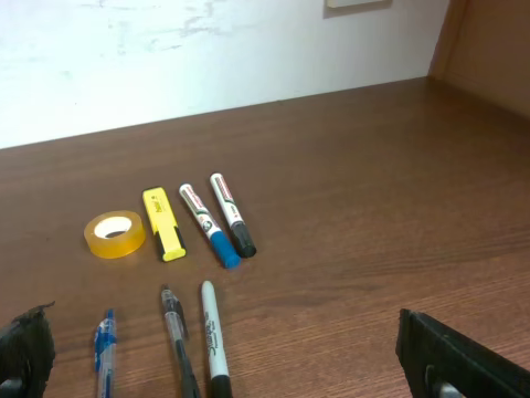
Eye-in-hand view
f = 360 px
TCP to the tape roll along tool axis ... 0.254 m.
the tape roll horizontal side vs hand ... Left.
